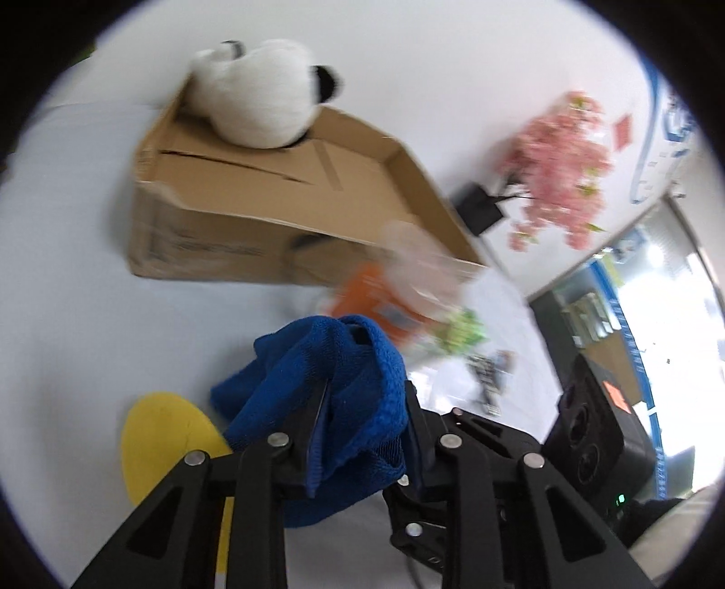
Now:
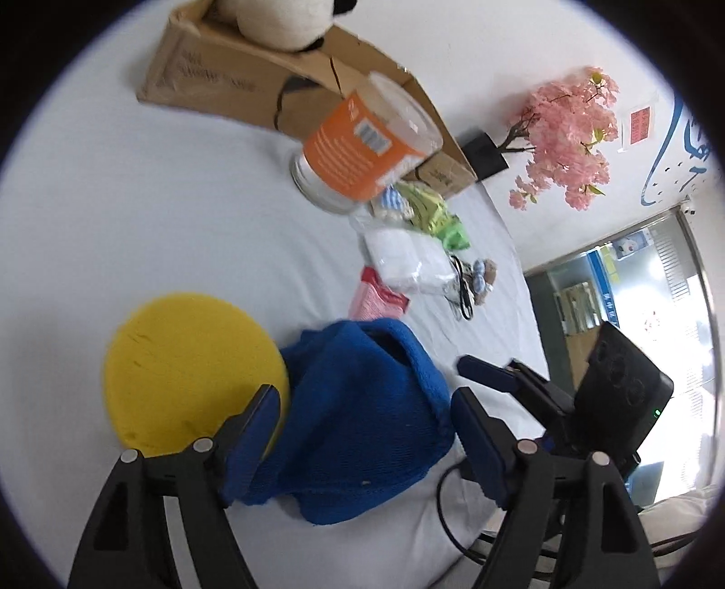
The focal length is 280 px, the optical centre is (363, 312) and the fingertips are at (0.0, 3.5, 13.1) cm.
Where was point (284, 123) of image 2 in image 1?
[296, 276]
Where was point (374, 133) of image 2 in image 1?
[399, 314]
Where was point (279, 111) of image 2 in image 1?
[289, 268]
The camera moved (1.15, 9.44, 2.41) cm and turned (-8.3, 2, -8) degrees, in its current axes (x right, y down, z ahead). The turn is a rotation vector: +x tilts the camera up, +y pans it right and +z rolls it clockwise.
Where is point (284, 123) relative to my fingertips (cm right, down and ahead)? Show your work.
Same point in image 1: (296, 276)
Lens distortion: too large to triangulate
Estimated depth ≈ 19.6 cm
Right of the camera ≈ -6.9 cm
Down from the camera ≈ -16.5 cm
Offset = (right, down, depth) − fingertips = (-6.9, -16.5, 19.6) − (0.0, 3.5, 13.1) = (-6.9, -20.0, 6.5) cm
Between the fingers? no
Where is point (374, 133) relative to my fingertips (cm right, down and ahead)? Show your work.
Same point in image 1: (399, 314)
Lens distortion: too large to triangulate
Estimated depth ≈ 15.2 cm
Right of the camera ≈ 0.7 cm
Down from the camera ≈ -11.5 cm
Offset = (right, down, depth) − fingertips = (0.7, -11.5, 15.2) − (0.0, 3.5, 13.1) = (0.7, -15.0, 2.1) cm
Between the fingers? no
